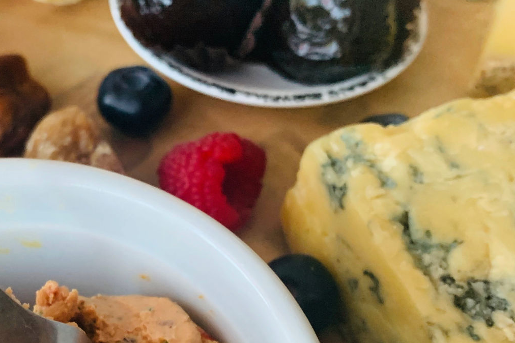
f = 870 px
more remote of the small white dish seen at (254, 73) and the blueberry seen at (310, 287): small white dish
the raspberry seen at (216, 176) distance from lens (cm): 18
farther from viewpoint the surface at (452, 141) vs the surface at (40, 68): surface at (40, 68)
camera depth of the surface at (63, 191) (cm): 15
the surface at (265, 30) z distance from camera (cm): 20
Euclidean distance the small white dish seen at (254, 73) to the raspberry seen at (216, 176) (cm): 4
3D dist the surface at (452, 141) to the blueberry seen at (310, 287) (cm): 4
